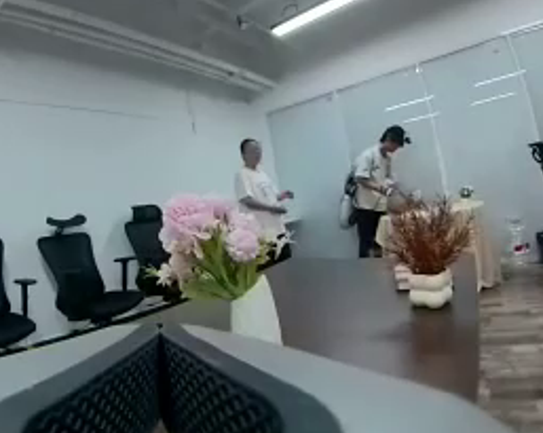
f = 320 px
distance from camera to the vase at <246, 303>? Round it.
44 centimetres.
Which is the far one, pixel <256, 24> or pixel <391, 269>?
Pixel <256, 24>.
Guess how far pixel <415, 121> is from the lens. Round it.
368 centimetres.
What depth does the camera see pixel <436, 151> at? Round it.
361 centimetres.
What's the distance from my viewpoint to pixel <104, 199>? Round it.
264 centimetres.
Depth estimate for pixel <3, 248>, please. Round it.
176 centimetres.
In this picture, how far from the camera is pixel <167, 157>? Round it.
332 centimetres.
how far is it the vase at <246, 303> to pixel <256, 24>
Round it.
341 centimetres.
